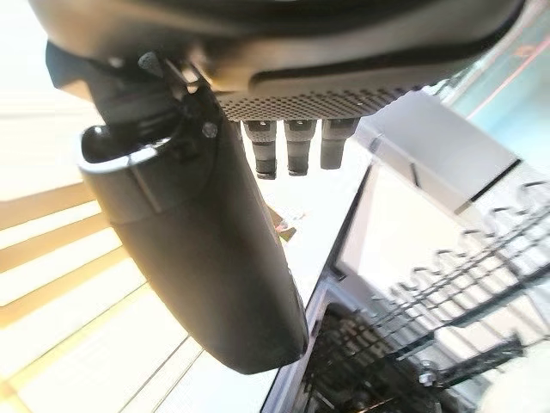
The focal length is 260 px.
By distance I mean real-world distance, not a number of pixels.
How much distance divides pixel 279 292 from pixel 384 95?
0.063m

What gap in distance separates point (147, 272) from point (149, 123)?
1.44 inches

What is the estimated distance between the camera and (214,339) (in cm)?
8.1

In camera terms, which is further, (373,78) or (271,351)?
(271,351)

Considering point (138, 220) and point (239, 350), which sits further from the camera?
point (239, 350)

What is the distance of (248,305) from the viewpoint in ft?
0.249

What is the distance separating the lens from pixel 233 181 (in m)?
0.061

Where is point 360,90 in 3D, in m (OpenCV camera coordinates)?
(0.021, -0.031, 0.065)

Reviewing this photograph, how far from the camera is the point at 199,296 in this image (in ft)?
0.232

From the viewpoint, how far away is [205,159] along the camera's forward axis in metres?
0.055

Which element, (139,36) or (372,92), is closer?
(139,36)

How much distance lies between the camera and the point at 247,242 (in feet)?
0.222

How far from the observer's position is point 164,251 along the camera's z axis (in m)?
0.062

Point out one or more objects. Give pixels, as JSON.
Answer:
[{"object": "wire rack", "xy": [447, 343]}]

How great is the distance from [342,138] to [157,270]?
110mm

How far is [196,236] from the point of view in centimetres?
6.1

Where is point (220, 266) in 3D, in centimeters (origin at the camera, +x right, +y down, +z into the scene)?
(-1.4, 1.3, 6.7)

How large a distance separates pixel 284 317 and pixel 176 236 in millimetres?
46
